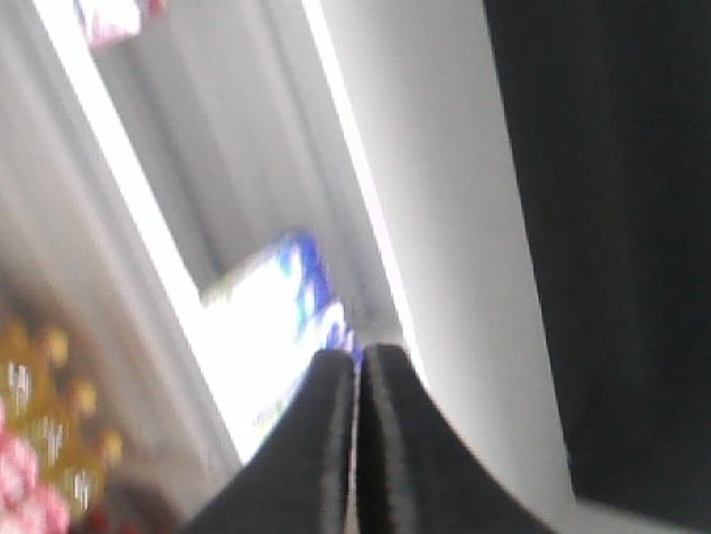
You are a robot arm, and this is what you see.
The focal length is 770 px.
By my estimate, pixel <173, 393> is 31.4in from the camera.
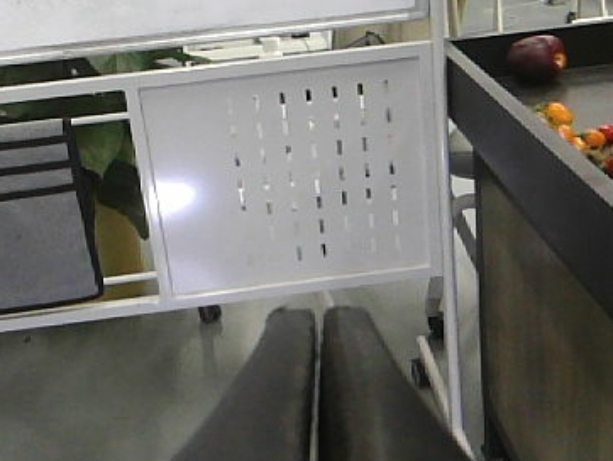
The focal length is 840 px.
By my estimate, pixel <17, 94> is 46.8in from the camera.
